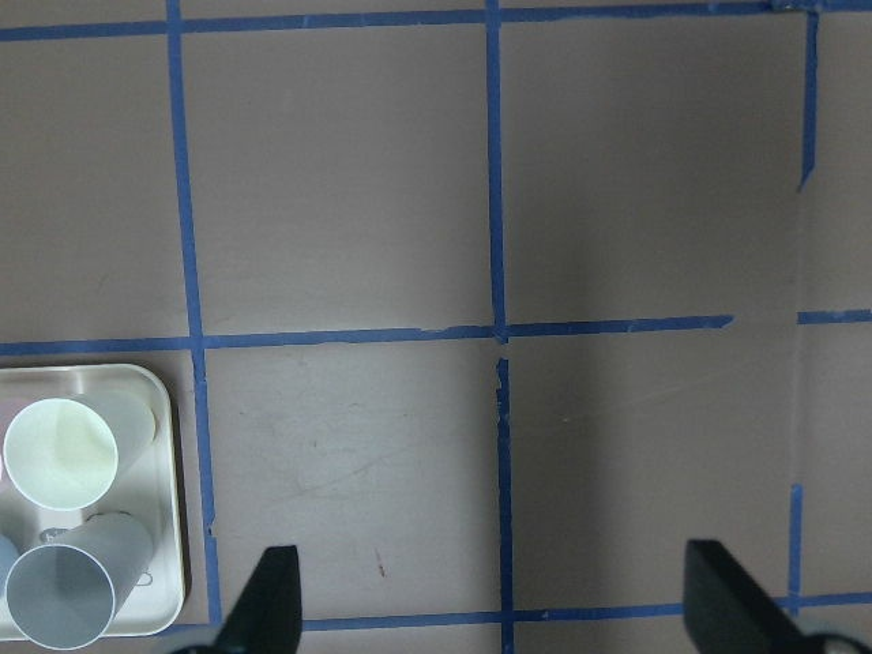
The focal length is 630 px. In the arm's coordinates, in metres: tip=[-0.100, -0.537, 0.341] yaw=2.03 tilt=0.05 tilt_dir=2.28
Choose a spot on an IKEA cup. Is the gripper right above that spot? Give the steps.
IKEA cup: pixel (68, 446)
Spot straight below the gripper: (433, 362)
Error right in the picture ≈ -0.277 m
Error up in the picture ≈ -0.056 m
Picture right, in the arm's axes = (cos(yaw), sin(yaw)) = (cos(2.03), sin(2.03)) = (-0.443, 0.896)
Picture up, in the arm's axes = (-sin(yaw), cos(yaw)) = (-0.896, -0.443)
Move = error right × picture right + error up × picture up = -0.277 × (-0.443, 0.896) + (-0.056) × (-0.896, -0.443) = (0.173, -0.223) m
Target = tip + move = (-0.100, -0.537) + (0.173, -0.223) = (0.073, -0.760) m
Length of the move = √(0.173² + (-0.223)²) = 0.282 m
Lined up (within 0.02 m)? 0.282 ≥ 0.02, so no
